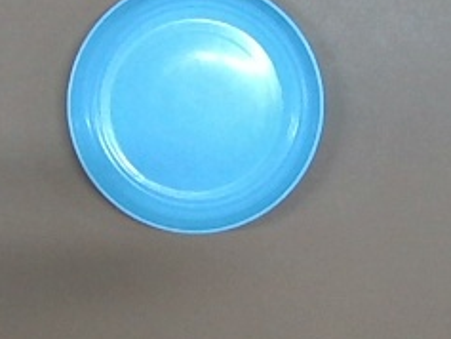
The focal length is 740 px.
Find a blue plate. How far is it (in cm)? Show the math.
Position in the image: (196, 107)
Edges: (67, 105), (322, 105)
Apparent size = 322 - 67 = 255 px
True size ~ 19.8 cm
Depth = focal length * true size / apparent size = 740 * 19.8 / 255 = 57.5 cm
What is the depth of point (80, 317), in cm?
60.5
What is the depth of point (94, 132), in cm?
58.0
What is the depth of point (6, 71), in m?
0.59
